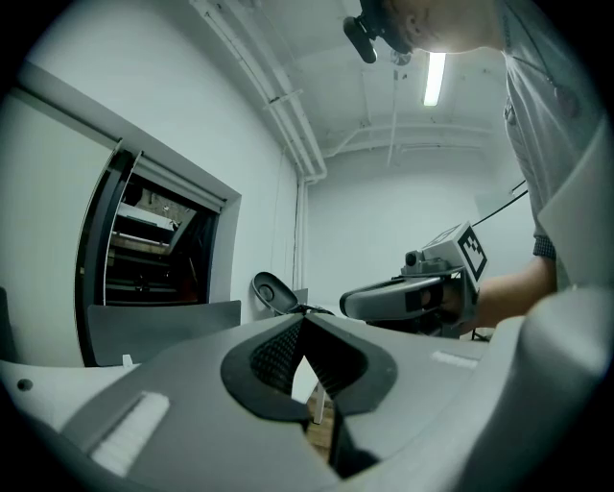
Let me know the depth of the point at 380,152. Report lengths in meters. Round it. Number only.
2.26
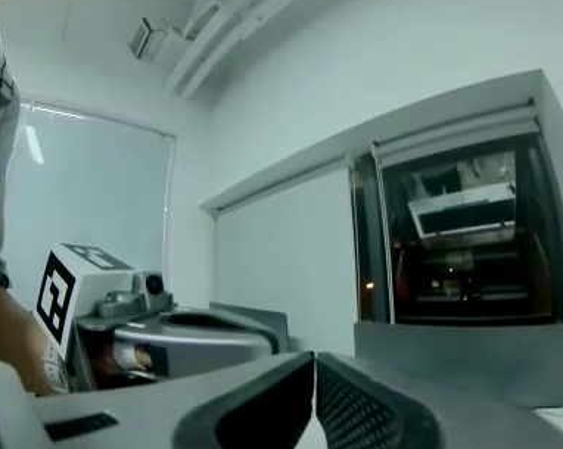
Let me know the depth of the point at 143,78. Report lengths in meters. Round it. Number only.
1.63
